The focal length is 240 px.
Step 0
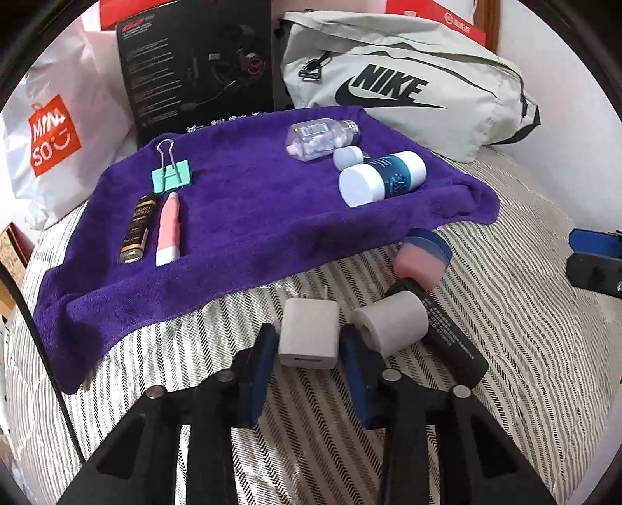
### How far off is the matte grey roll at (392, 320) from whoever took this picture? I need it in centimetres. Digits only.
10.3

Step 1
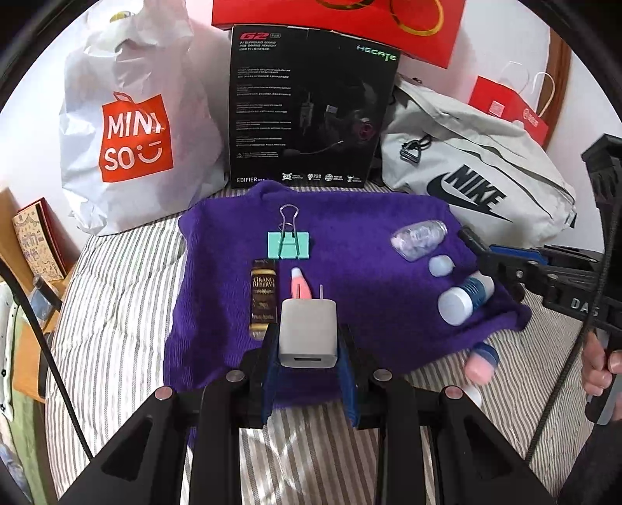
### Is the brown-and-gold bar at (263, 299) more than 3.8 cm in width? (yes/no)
no

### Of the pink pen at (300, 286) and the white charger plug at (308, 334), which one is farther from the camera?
pink pen

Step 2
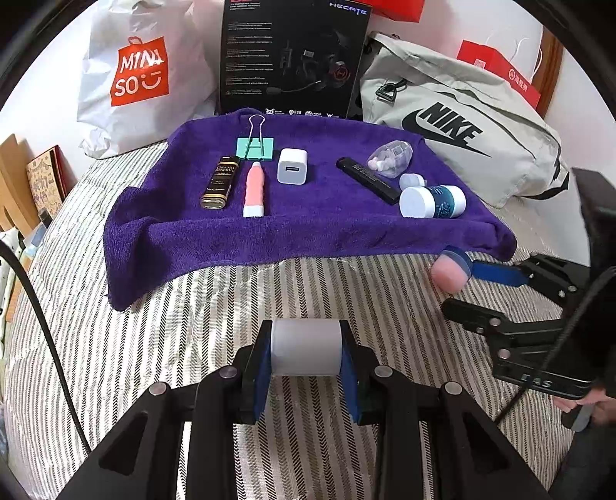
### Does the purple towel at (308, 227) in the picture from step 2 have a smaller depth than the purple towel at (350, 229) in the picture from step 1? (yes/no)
yes

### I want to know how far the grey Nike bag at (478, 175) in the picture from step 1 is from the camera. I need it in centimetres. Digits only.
25.8

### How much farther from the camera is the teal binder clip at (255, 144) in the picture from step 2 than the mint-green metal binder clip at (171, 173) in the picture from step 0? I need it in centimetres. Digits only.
3.9

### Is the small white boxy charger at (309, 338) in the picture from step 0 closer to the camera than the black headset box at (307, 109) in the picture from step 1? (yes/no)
yes

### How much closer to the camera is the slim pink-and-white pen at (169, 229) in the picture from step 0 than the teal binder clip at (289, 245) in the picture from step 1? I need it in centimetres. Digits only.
8.4

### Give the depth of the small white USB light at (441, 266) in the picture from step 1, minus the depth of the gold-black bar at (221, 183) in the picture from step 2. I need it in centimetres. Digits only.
4.3

